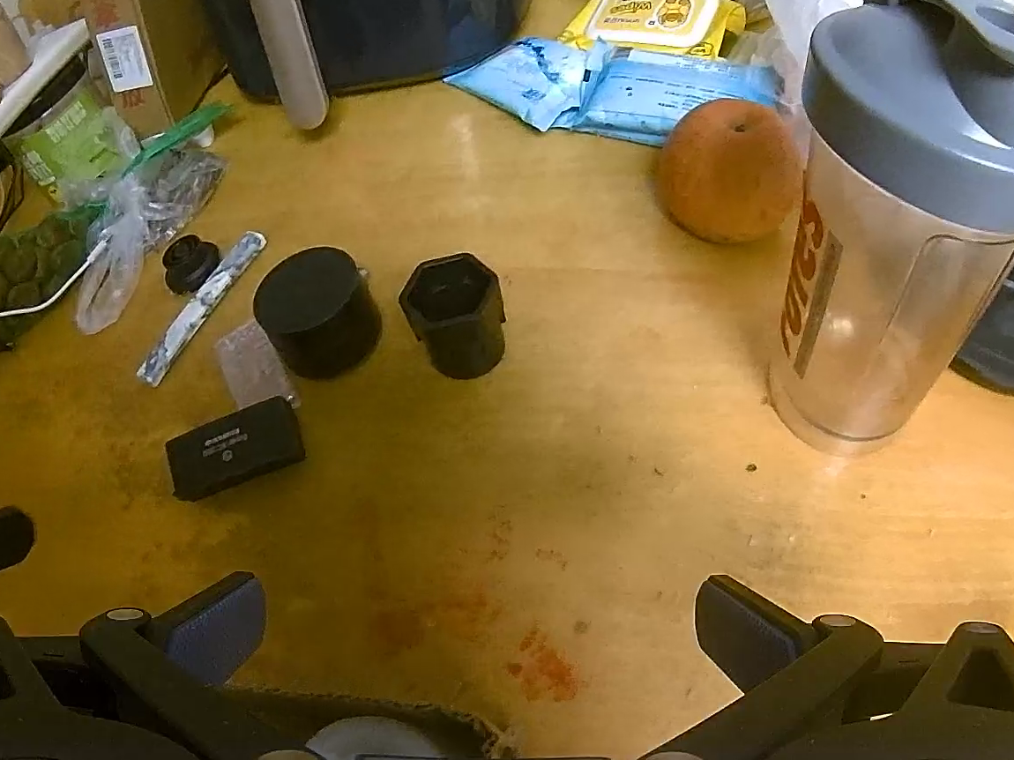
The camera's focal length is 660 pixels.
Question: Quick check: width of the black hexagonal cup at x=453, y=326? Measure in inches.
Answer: Maybe 1.7 in.

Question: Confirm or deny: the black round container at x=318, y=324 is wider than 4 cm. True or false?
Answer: true

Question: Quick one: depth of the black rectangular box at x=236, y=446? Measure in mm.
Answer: Estimated at 305 mm.

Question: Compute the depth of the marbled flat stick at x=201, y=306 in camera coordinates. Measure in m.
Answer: Maybe 0.376 m.

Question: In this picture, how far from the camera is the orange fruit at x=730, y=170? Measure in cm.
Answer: 29.4 cm or so.

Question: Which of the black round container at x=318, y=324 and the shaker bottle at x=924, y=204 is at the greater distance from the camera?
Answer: The black round container sits farther back.

